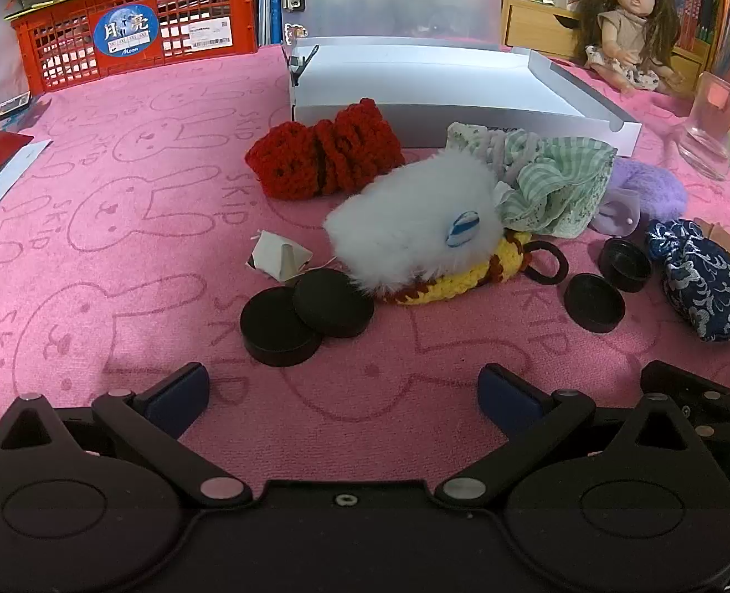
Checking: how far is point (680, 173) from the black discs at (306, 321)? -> about 37.5 centimeters
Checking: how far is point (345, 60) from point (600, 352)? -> about 40.2 centimeters
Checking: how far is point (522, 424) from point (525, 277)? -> about 10.6 centimeters
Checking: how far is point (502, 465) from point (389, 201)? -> about 11.3 centimeters
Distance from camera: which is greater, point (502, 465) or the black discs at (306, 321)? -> the black discs at (306, 321)
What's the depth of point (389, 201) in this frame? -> about 15.7 centimeters
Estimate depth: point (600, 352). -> about 17.0 centimeters
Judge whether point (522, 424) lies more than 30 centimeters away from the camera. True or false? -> false
